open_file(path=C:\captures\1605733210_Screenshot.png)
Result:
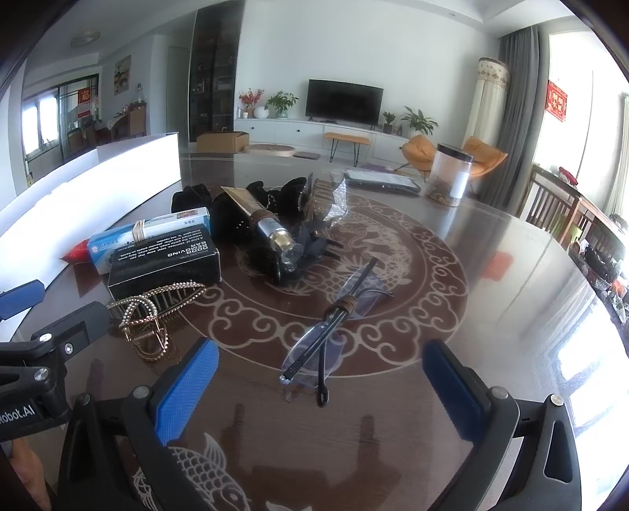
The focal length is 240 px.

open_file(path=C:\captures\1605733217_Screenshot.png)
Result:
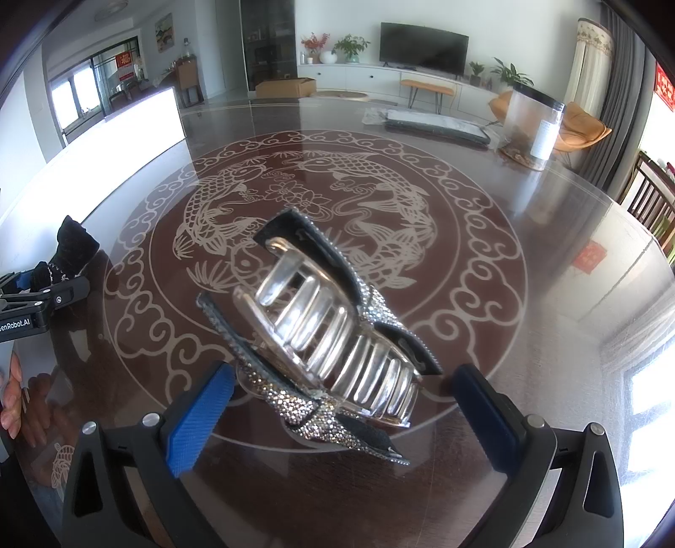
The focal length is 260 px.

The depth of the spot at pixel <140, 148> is 25.2 centimeters.
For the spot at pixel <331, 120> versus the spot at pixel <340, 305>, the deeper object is the spot at pixel <331, 120>.
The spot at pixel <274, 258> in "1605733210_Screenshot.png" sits 20.1 centimeters from the camera.
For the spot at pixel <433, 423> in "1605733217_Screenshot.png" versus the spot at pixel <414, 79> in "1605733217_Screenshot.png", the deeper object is the spot at pixel <414, 79> in "1605733217_Screenshot.png".
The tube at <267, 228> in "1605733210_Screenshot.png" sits 20.8 centimeters from the camera.
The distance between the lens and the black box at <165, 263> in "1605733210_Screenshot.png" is 16.7 centimeters.
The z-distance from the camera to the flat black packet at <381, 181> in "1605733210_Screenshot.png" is 45.8 centimeters.
